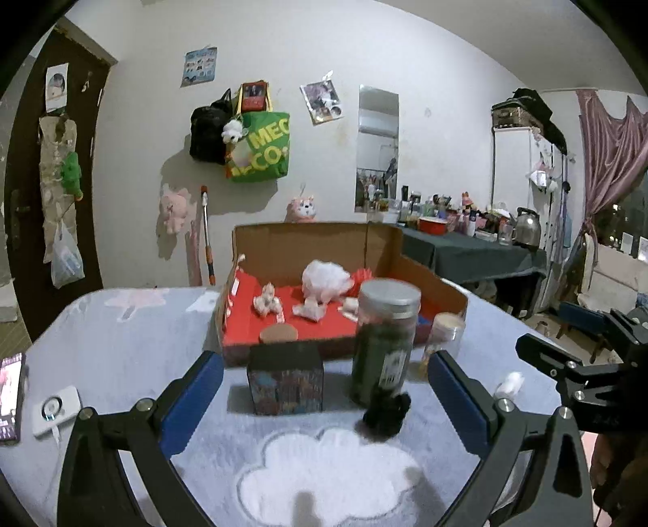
the cardboard box located at (429, 280) range from camera = 43 cm
the silver lid located at (389, 292) z distance from camera = 21 cm
estimated depth of the spot at pixel (475, 283) = 135 cm
straight-line distance the silver lid located at (389, 292) to the cardboard box located at (429, 280) = 26 cm
the spot at pixel (185, 128) distance from viewpoint = 107 cm
